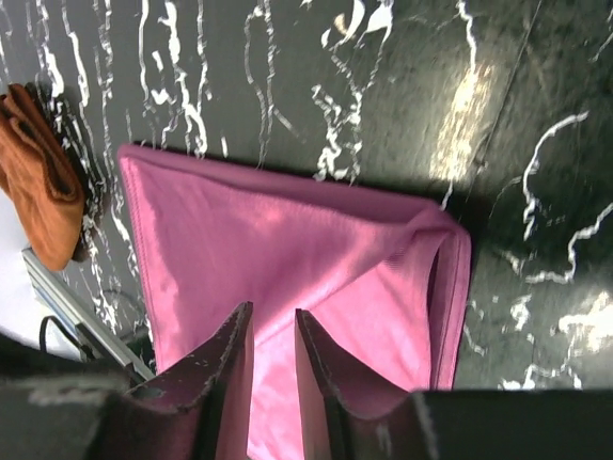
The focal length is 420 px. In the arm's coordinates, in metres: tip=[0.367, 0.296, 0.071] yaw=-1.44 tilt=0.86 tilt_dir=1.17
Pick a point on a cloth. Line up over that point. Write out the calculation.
Cloth: pixel (32, 170)
Spot straight below the gripper: (339, 275)
Offset right in the image ≈ -0.356 m
Offset up in the image ≈ -0.018 m (measured in the arm's xy plane; from this camera angle, the point appears above the landing spot)
Image right, in the arm's axes = (cos(yaw), sin(yaw)) = (cos(-1.44), sin(-1.44)) = (0.130, -0.991)
Image up, in the arm's axes = (-sin(yaw), cos(yaw)) = (0.991, 0.130)
Move = offset right * image right + offset up * image up = -0.356 * (0.130, -0.991) + (-0.018) * (0.991, 0.130) = (-0.064, 0.350) m
Target = tip + move = (0.367, 0.296) + (-0.064, 0.350) = (0.303, 0.646) m
Distance to move = sqrt((-0.064)^2 + 0.350^2) = 0.356 m
Already lined up (within 0.02 m)? 0.356 >= 0.02, so no
